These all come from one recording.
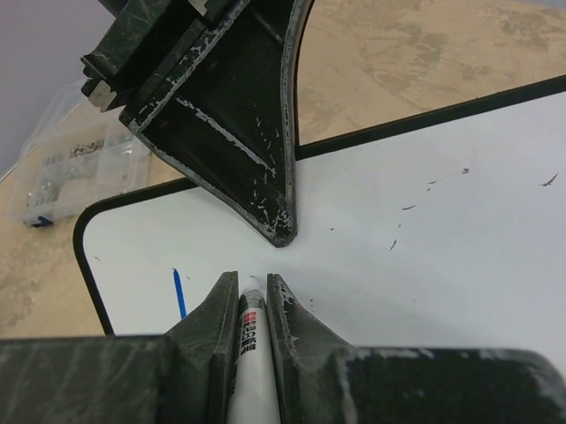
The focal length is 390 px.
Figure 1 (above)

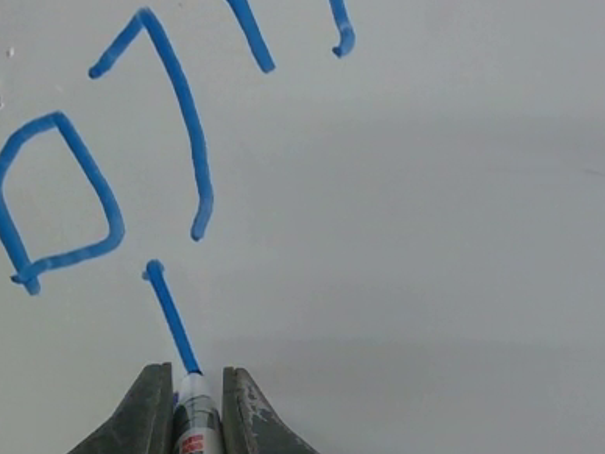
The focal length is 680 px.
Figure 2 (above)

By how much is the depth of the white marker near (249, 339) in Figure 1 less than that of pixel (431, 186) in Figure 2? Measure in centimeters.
9.4

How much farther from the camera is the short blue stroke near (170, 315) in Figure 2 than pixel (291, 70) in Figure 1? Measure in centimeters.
3.7

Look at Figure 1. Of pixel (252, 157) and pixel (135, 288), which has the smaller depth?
pixel (252, 157)

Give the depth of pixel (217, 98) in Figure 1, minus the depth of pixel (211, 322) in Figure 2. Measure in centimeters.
-3.2

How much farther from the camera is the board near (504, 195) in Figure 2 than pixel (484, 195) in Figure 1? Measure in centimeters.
4.0

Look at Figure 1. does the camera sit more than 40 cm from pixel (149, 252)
no

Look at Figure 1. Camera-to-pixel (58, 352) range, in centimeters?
3.2

